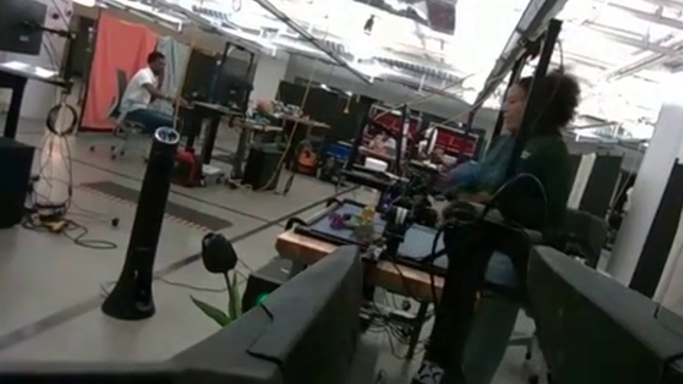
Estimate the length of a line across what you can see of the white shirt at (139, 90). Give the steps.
Actual size ≈ 50.9 cm
Edges: (132, 110), (148, 68)
Size in pixels = √((148 − 132)² + (110 − 68)²) = 45 px
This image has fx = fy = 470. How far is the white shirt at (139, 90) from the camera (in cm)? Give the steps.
Distance = focal length × actual size ÷ size in pixels = 470 × 50.9 ÷ 45 = 531.6 cm
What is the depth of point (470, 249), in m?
0.630
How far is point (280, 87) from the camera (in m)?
5.876
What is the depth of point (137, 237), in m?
2.415
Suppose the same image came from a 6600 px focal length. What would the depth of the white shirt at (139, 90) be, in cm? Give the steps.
Distance = focal length × actual size ÷ size in pixels = 6600 × 50.9 ÷ 45 = 7465.3 cm
